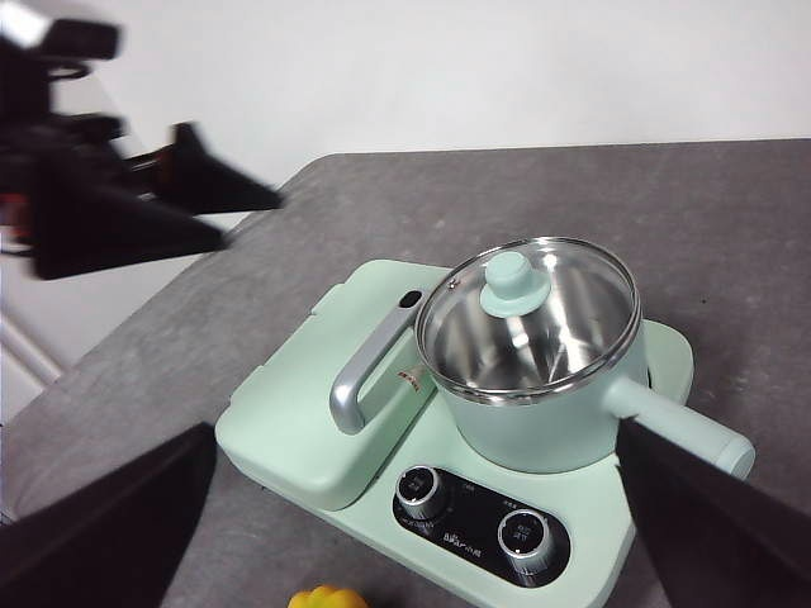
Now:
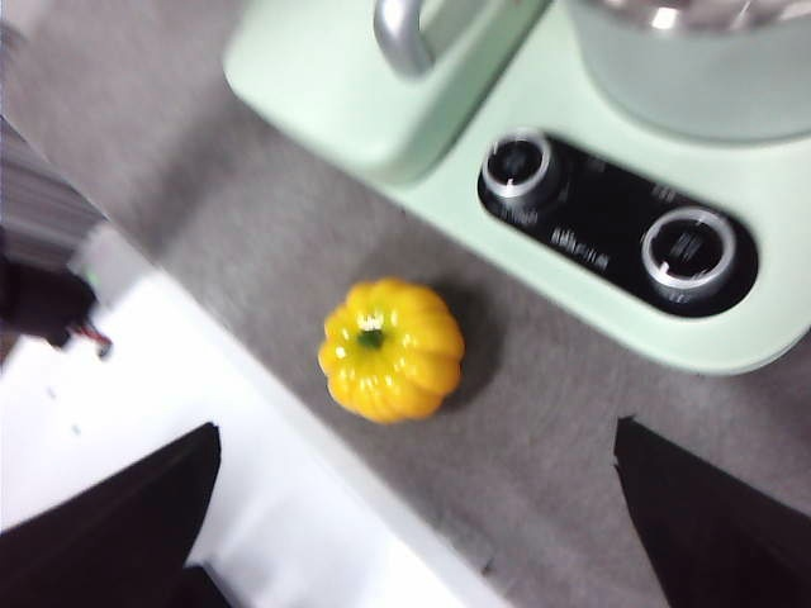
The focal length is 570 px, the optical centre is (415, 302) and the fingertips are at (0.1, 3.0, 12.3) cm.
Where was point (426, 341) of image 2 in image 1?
out of view
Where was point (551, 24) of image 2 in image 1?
[438, 404]
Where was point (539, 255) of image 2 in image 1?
[434, 552]
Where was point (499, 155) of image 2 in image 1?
[407, 481]
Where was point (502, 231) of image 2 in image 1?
[409, 537]
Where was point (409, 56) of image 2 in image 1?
[351, 418]
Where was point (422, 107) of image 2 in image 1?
[356, 450]
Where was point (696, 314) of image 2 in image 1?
[537, 585]
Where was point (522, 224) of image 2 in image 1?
[423, 532]
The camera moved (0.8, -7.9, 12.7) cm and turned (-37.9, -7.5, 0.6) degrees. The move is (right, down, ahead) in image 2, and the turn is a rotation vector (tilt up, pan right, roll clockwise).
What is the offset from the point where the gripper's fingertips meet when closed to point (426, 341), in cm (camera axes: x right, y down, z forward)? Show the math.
Same point in image 1: out of view, so can't triangulate
Depth ~ 29.6 cm
Right of the camera = (x - centre x) * depth / focal length = (426 - 415) * 29.6 / 570 = 0.6 cm
Down from the camera = (y - centre y) * depth / focal length = (341 - 302) * 29.6 / 570 = 2.0 cm
Offset = (right, down, depth) - fingertips = (0.6, 2.0, 29.6) - (0.1, 3.0, 12.3) = (0.5, -1.0, 17.3) cm
Between the fingers? no
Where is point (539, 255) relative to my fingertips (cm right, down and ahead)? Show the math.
Same point in image 1: (434, 552)
Lens distortion: small
With the camera's turn undone = (434, 552) rotated by (37.9, 7.5, -0.6) degrees = (510, 157)
Shift in y = 157 - 255 = -98 px
Pixels from centre = 157 - 302 = -145 px
Depth = (focal length * move down - pixels from centre * move ahead) / shift = (570 * (-7.9) - (-145) * 12.7) / (-98) = (-4503 - (-1841.5)) / (-98) = -2661.5 / (-98) = 27.2 cm
Right of the camera = (x - centre x) * depth / focal length = (539 - 415) * 27.2 / 570 = 5.9 cm
Down from the camera = (y - centre y) * depth / focal length = (255 - 302) * 27.2 / 570 = -2.2 cm
Offset = (right, down, depth) - fingertips = (5.9, -2.2, 27.2) - (0.1, 3.0, 12.3) = (5.8, -5.2, 14.9) cm
Between the fingers? no
